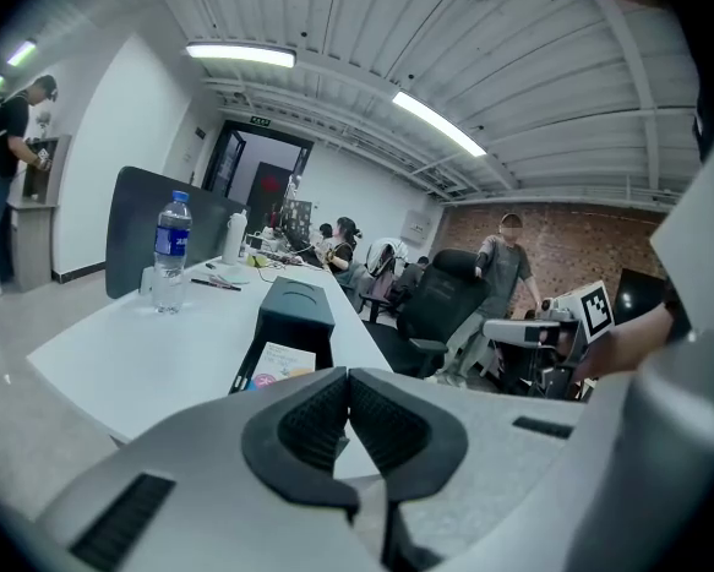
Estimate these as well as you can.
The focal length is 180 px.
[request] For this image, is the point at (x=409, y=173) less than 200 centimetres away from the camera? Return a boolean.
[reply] false
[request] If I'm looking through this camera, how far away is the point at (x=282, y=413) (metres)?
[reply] 0.058
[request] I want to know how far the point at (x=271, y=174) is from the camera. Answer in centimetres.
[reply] 321.8
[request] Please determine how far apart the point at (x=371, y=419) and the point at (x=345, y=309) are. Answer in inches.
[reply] 23.3
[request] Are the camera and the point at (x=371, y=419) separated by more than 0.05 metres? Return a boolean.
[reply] true
